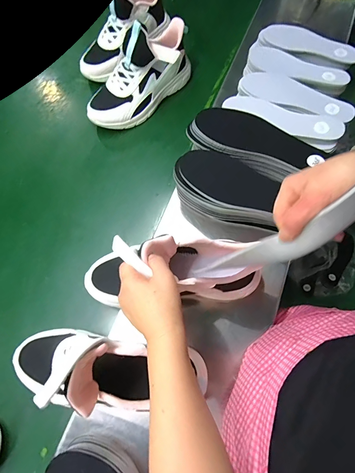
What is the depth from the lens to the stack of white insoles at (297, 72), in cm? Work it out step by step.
Edge pixels: (247, 58), (347, 86)
Actual span across the line of sight ~ 21.9 cm
Apparent span = sqrt((347 - 247)**2 + (86 - 58)**2) = 104 px
Focal length ~ 290 px
Depth = focal length * actual span / apparent span = 290 * 21.9 / 104 = 61.1 cm
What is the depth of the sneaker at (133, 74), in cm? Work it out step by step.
Edge pixels: (179, 17), (117, 130)
Actual span across the line of sight ~ 26.9 cm
Apparent span = sqrt((179 - 117)**2 + (130 - 17)**2) = 129 px
Depth = focal length * actual span / apparent span = 290 * 26.9 / 129 = 60.5 cm
